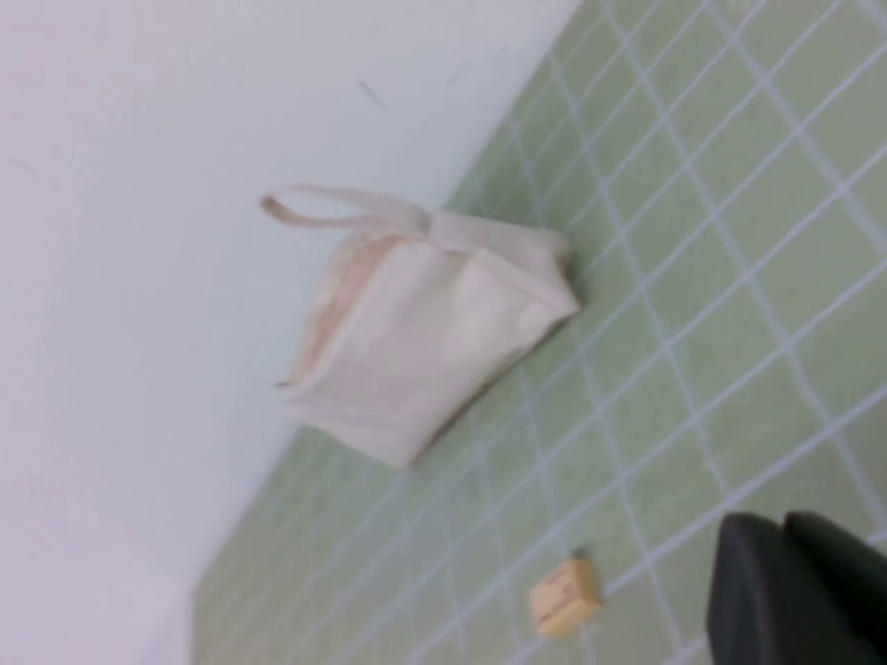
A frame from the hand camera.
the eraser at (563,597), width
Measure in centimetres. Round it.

3 cm.

